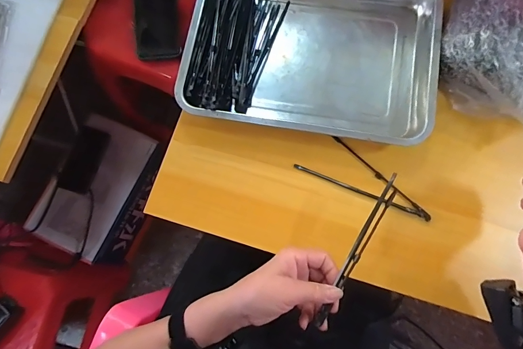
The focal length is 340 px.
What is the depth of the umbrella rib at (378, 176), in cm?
46.7
